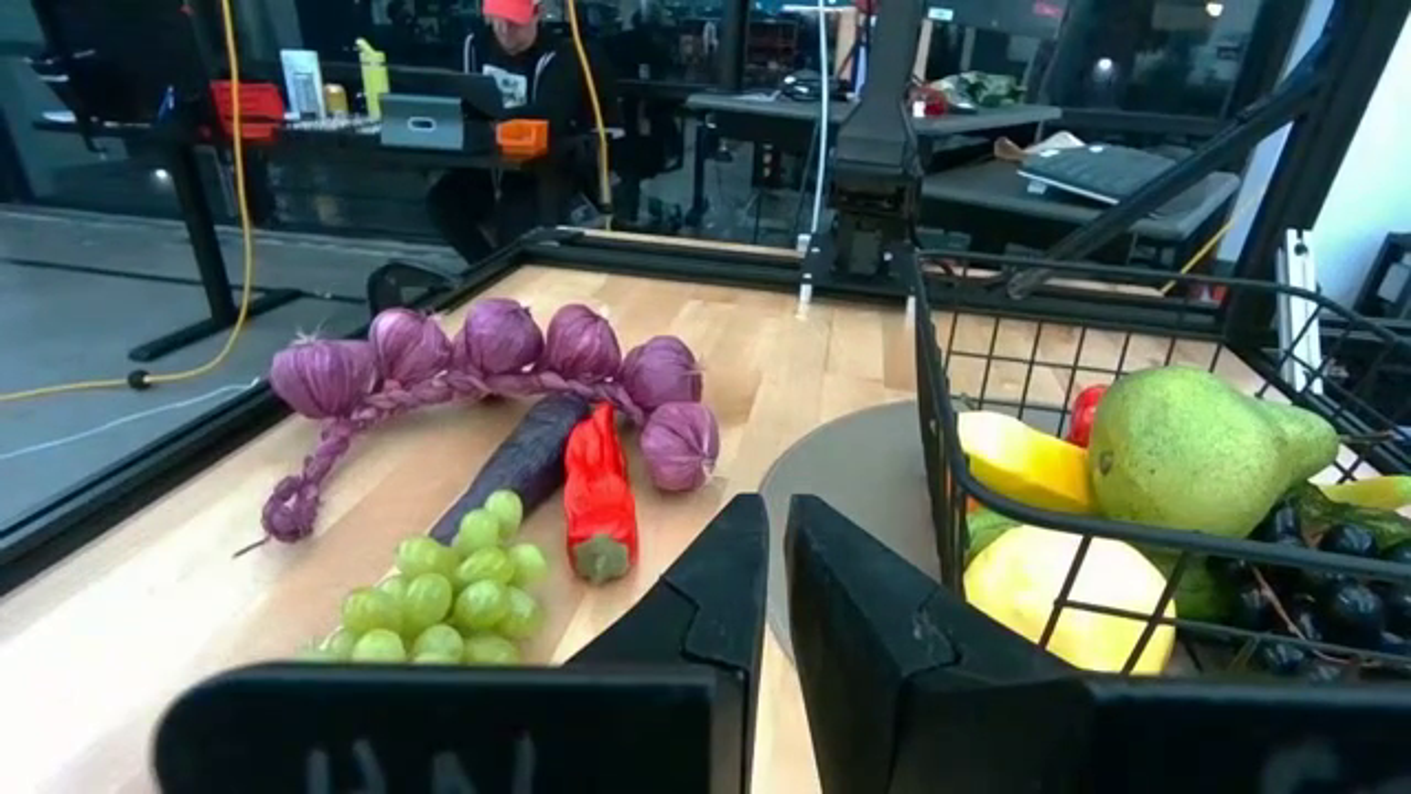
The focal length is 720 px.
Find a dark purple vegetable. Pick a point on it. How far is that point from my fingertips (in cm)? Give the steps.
Where the fingertips would meet: at (778, 524), depth ≈ 11.0 cm
Dark purple vegetable: at (519, 468), depth ≈ 39.9 cm
Forward = object depth − fingertip depth = 39.9 − 11.0 = 28.9 cm
Right of the fingertips ≈ -11.8 cm
Down from the fingertips ≈ 2.0 cm
Distance = √(forward² + right² + down²) = √(28.9² + (-11.8)² + 2.0²) = 31.3 cm
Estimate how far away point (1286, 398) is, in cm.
59.0
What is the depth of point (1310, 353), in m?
0.601
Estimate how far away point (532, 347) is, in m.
0.470
